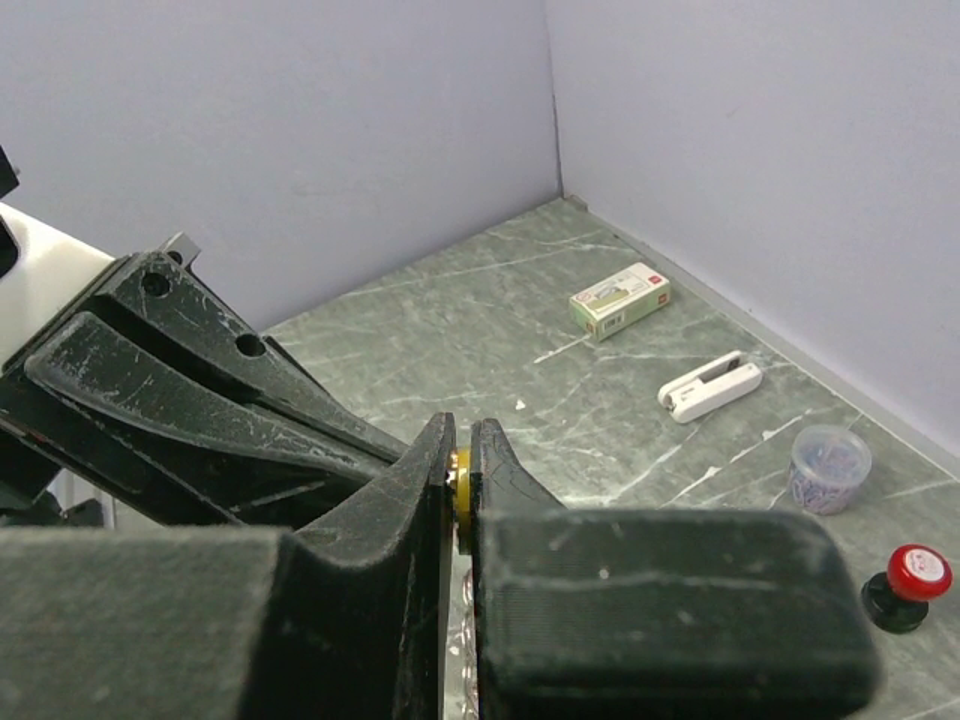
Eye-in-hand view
Operator: In a selfie-style mirrored version of this photo, is the white clip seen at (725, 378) on the left side?
Robot: yes
Operator: If this image were displayed mirrored, would the small box seen at (627, 296) show up on the left or right half?
Robot: left
